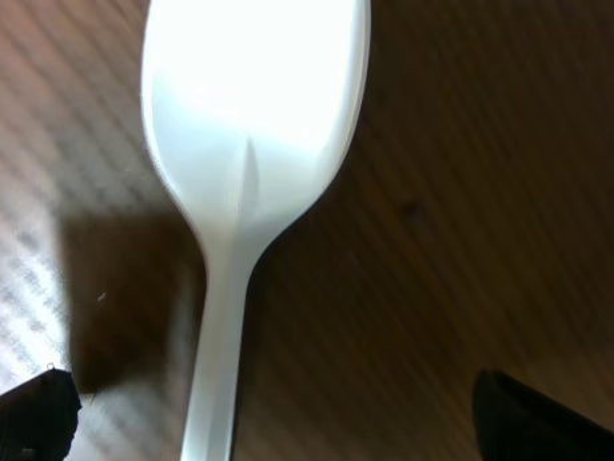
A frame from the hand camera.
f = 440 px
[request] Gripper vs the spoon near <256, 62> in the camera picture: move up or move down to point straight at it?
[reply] up
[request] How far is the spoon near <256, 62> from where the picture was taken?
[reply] 7.5 cm
